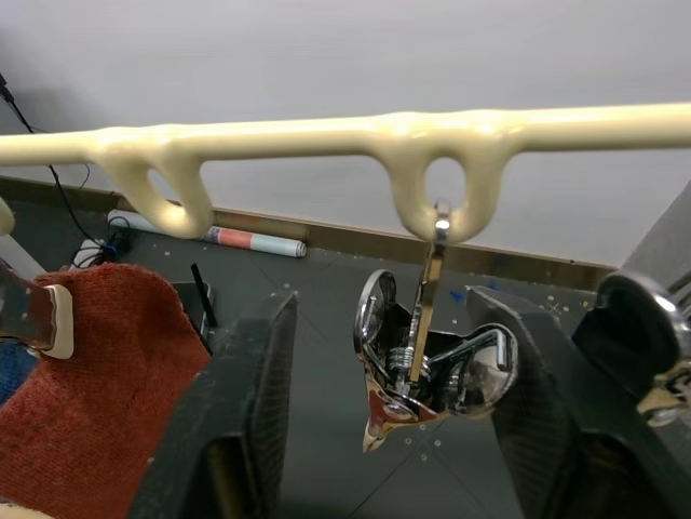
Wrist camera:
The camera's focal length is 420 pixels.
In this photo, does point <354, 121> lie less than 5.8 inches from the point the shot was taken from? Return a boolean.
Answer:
true
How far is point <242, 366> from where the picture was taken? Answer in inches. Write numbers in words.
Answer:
three inches
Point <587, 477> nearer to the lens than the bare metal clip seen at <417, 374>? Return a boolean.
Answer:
true
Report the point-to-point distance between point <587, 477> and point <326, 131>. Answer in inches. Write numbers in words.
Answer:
three inches
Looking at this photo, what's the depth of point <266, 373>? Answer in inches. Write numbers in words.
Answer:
three inches
